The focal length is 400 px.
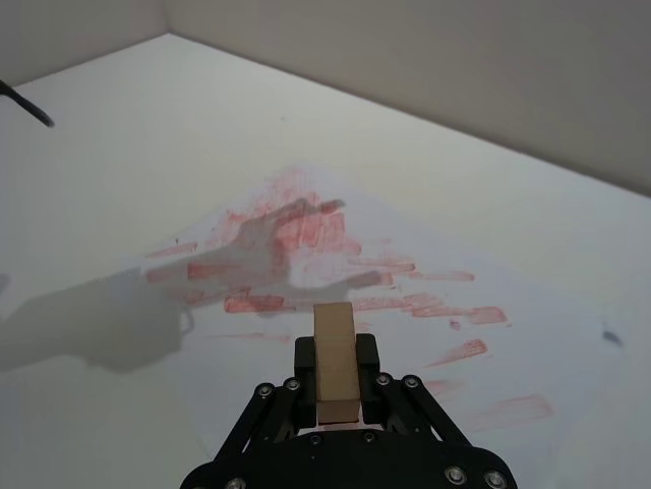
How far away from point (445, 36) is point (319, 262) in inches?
9.19

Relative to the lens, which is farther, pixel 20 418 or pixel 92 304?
pixel 92 304

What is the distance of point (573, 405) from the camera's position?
0.676 feet

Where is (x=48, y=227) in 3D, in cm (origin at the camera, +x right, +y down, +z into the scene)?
(-24.9, -1.5, 35.8)

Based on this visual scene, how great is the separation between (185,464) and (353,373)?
11.8 centimetres

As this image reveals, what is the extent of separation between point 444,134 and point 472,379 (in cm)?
24.2

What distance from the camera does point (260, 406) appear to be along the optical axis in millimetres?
136

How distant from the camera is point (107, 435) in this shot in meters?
0.221

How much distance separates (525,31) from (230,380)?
0.328 metres

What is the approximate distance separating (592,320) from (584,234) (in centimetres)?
7.0

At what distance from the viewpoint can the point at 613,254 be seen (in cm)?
26.1

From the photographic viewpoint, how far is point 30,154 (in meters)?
0.451

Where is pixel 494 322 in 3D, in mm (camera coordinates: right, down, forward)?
(104, 47, 244)

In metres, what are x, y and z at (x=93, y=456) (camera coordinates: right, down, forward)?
(-0.124, 0.114, 0.213)

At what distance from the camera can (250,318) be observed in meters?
0.268

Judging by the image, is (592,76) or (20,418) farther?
(592,76)

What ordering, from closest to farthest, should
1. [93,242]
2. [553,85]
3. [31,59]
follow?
1. [553,85]
2. [93,242]
3. [31,59]

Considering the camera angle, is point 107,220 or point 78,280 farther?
point 107,220

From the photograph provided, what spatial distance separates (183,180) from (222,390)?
22.5cm

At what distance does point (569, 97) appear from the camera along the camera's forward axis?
0.304 m

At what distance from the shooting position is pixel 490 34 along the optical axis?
323 mm

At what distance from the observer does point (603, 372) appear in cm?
21.4

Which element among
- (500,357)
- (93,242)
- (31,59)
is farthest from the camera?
(31,59)
